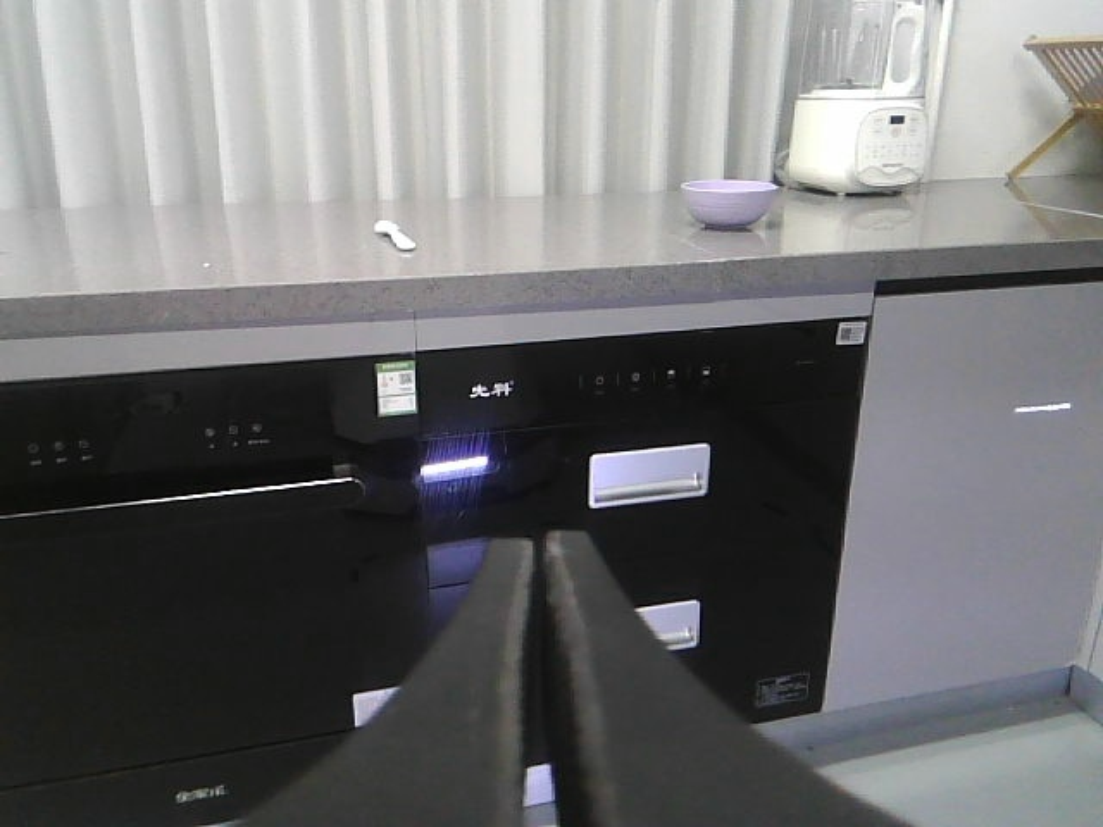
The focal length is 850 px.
depth of the bowl
(A) 1.19 m (B) 0.57 m
(A) 1.19 m
Report the depth value at the white blender.
(A) 8.30 m (B) 1.44 m (C) 2.58 m (D) 4.63 m
(B) 1.44 m
